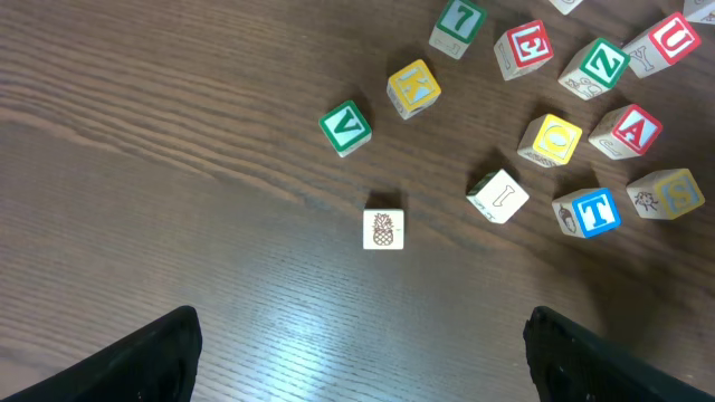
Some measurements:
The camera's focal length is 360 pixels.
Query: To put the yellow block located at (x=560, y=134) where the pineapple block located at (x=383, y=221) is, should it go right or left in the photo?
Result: left
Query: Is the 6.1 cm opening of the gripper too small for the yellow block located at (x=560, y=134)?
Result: No.
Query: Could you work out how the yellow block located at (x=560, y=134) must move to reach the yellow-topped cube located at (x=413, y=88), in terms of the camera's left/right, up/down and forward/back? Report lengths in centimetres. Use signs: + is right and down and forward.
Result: [-11.0, -3.4, 0.1]
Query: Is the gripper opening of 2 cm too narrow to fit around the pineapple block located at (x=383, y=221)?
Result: Yes.
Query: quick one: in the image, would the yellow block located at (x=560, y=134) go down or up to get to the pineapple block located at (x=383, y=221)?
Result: down
